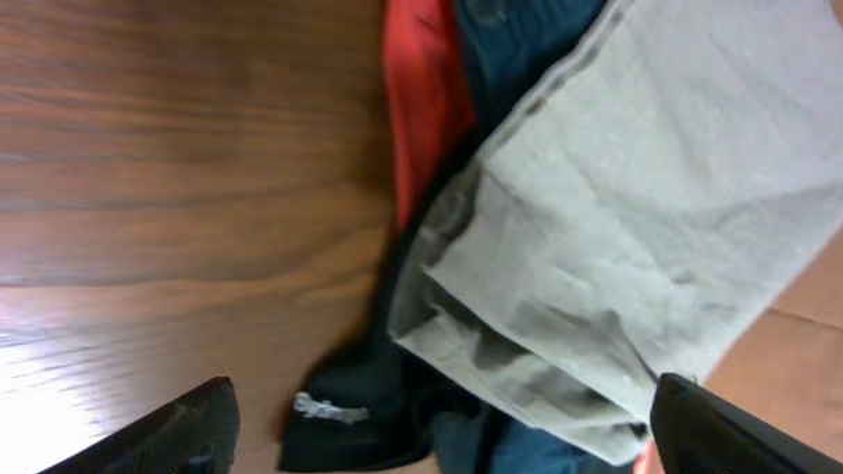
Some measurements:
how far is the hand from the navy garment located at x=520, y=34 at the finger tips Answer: around 159 millimeters
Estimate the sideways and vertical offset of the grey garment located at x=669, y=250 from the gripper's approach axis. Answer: 121 millimeters to the right; 29 millimeters down
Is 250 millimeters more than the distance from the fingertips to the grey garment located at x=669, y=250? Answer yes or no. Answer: yes
